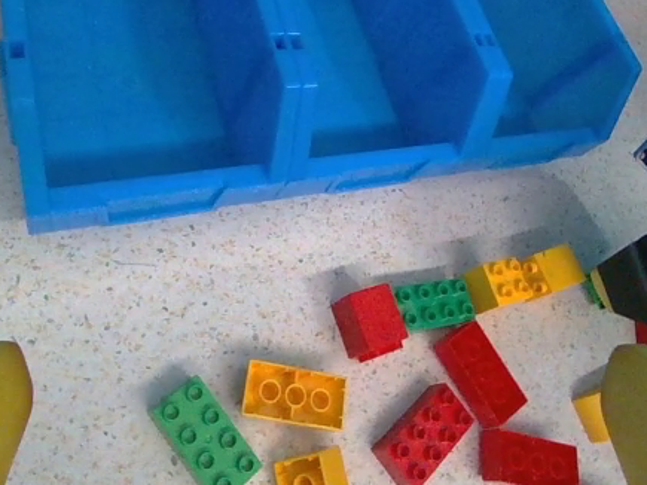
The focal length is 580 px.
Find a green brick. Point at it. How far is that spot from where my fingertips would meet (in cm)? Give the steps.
Where the fingertips would meet: at (312, 375), depth: about 9.3 cm
Green brick: at (194, 423), depth: about 32.2 cm
Forward = object depth - fingertip depth = 32.2 - 9.3 = 22.9 cm
Right of the fingertips: about -6.3 cm
Down from the fingertips: about 11.1 cm
Straight-line distance = sqrt(forward^2 + right^2 + down^2) = sqrt(22.9^2 + (-6.3)^2 + 11.1^2) = 26.2 cm
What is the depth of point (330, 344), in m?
0.390
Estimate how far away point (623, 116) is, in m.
0.612
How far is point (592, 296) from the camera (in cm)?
48.5
